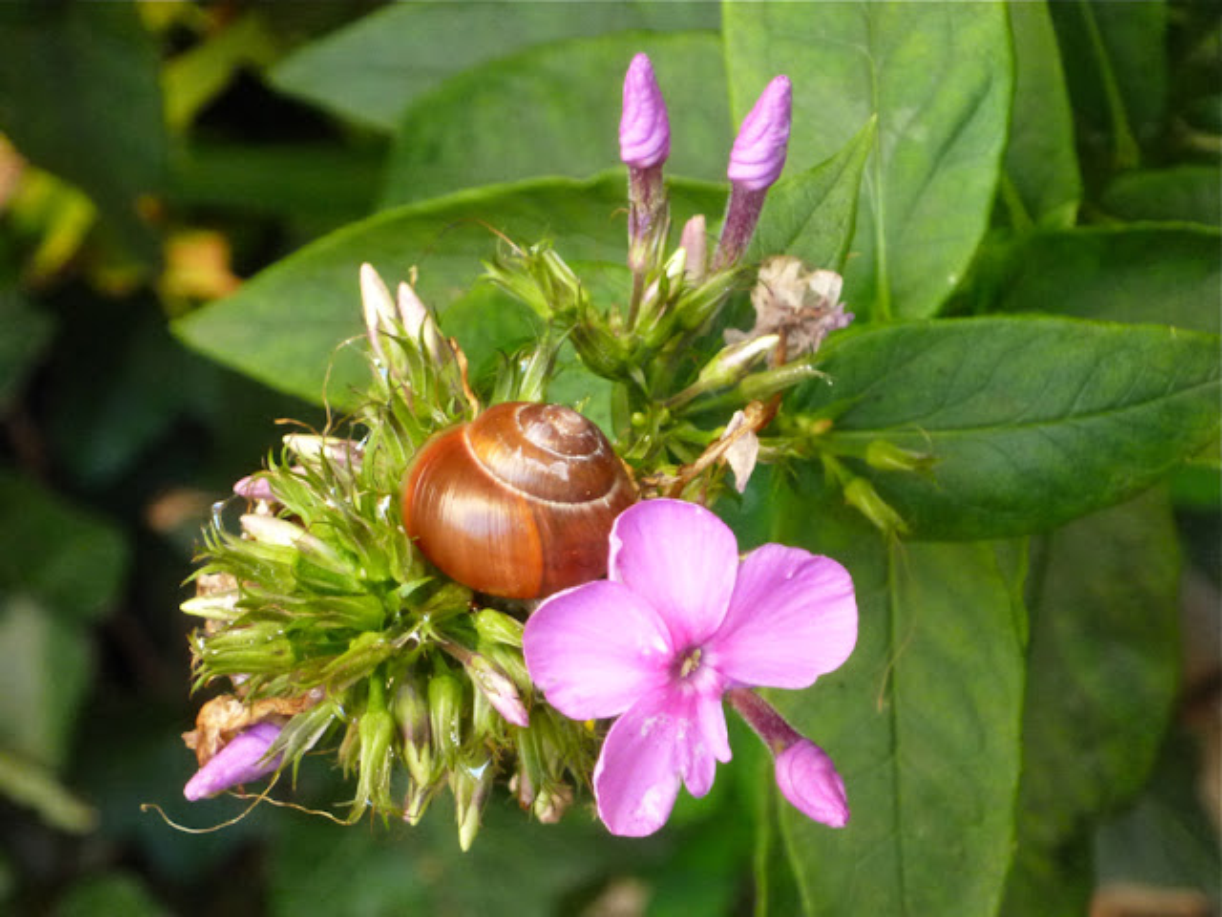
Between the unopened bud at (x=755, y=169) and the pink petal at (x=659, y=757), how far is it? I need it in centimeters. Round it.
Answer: 5 cm.
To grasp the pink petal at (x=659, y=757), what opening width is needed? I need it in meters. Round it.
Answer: 0.01 m.
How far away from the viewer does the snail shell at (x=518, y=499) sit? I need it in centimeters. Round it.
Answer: 14 cm.
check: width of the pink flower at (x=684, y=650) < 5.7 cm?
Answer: Yep.
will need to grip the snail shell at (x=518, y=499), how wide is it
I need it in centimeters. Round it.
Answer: 2 cm.
